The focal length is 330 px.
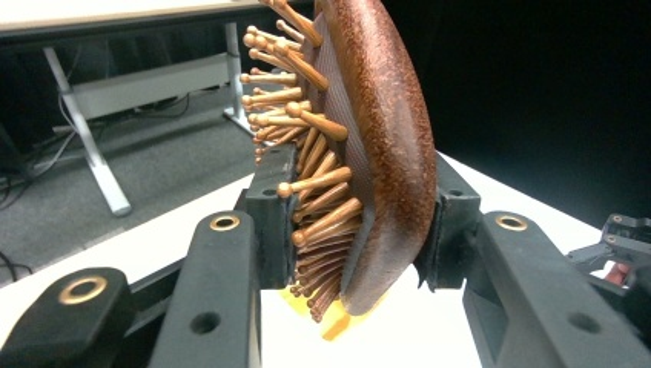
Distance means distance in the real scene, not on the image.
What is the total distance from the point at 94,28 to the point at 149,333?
3.412 feet

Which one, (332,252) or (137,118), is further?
(137,118)

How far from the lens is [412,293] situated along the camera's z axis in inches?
15.16

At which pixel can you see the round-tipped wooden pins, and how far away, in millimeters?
(307, 190), 90 millimeters

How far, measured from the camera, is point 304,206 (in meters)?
0.09

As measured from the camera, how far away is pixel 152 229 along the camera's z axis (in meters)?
0.45

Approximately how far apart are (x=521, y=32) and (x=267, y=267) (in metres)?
0.76

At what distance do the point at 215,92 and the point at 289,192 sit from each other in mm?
2431

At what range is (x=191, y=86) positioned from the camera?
5.591 ft

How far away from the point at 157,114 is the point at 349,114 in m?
2.23

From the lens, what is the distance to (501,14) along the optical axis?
66.4 centimetres

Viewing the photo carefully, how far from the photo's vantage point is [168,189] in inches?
58.89

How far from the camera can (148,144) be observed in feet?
5.78

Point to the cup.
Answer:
(338, 322)

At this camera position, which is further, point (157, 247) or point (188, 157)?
point (188, 157)

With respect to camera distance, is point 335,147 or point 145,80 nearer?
point 335,147

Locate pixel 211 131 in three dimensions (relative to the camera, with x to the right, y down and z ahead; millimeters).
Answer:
(-657, -306, 1910)

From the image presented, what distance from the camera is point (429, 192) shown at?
74 millimetres

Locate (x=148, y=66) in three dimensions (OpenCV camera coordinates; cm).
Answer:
(-97.8, -64.9, 182.4)
